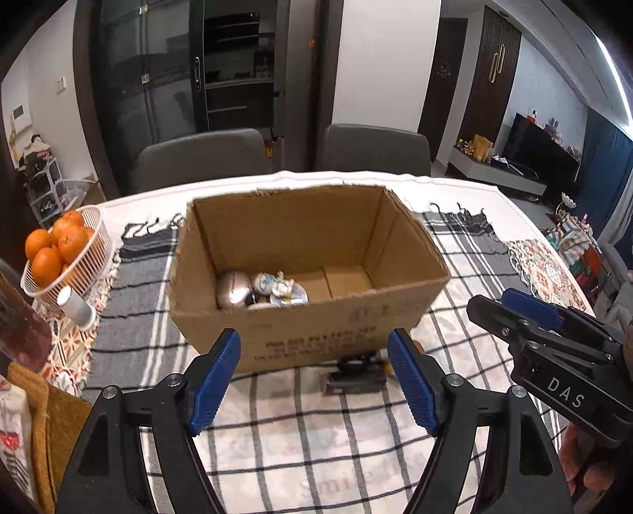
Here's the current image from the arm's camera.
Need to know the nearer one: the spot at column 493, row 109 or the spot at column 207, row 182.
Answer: The spot at column 207, row 182
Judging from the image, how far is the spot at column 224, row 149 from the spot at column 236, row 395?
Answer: Roughly 55.1 cm
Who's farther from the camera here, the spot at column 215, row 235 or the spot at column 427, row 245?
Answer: The spot at column 215, row 235
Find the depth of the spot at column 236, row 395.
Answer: Roughly 24.6 cm
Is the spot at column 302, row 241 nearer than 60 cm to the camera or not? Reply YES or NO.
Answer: YES
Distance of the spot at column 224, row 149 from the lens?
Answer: Roughly 53.4 cm
